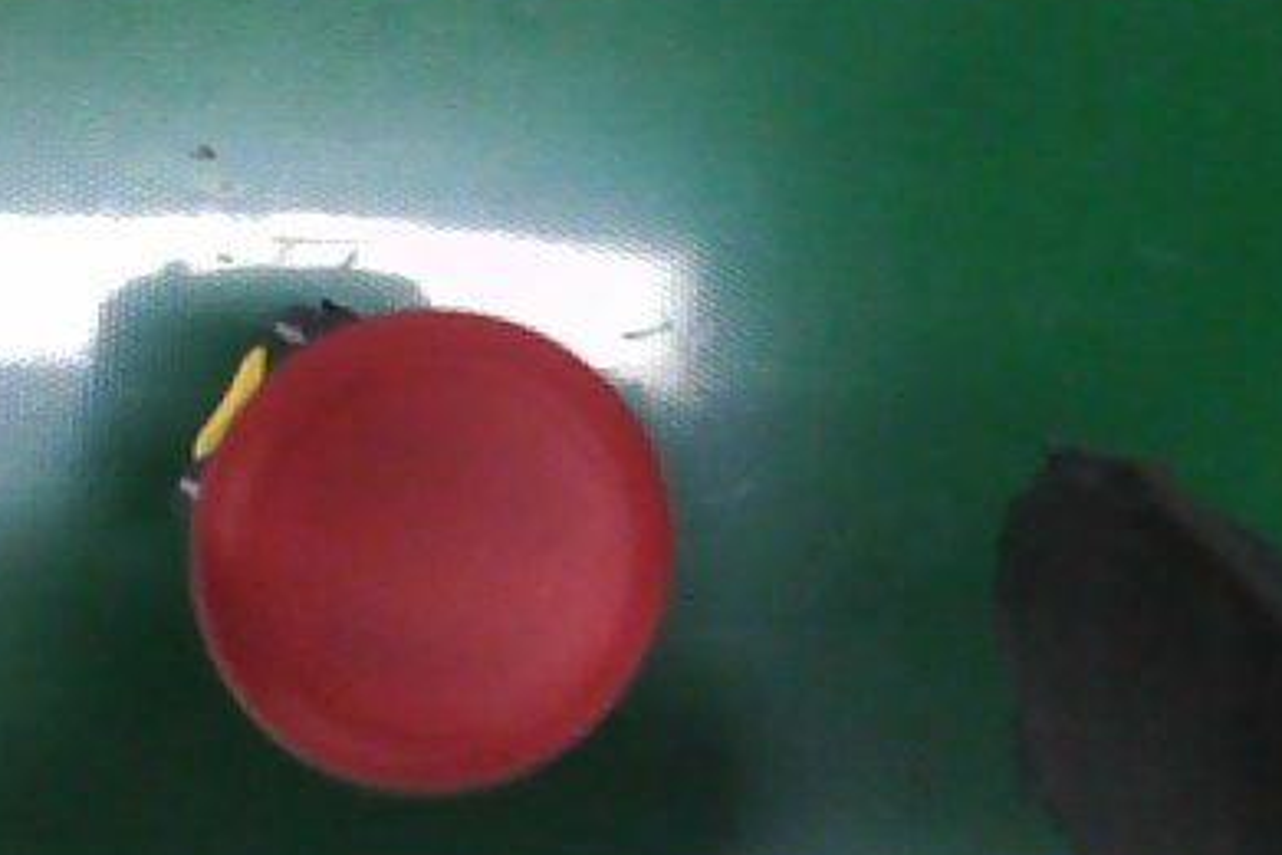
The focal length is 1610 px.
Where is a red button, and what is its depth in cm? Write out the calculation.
Position in the image: (432, 514)
Opposite edges: (195, 552), (672, 552)
Size in pixels = 672 - 195 = 477 px
Physical size ≈ 4.3 cm
Depth = focal length × physical size / size in pixels = 1610 × 4.3 / 477 = 14.5 cm
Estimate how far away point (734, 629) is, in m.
0.201
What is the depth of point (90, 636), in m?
0.193
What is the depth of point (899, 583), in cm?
20.3
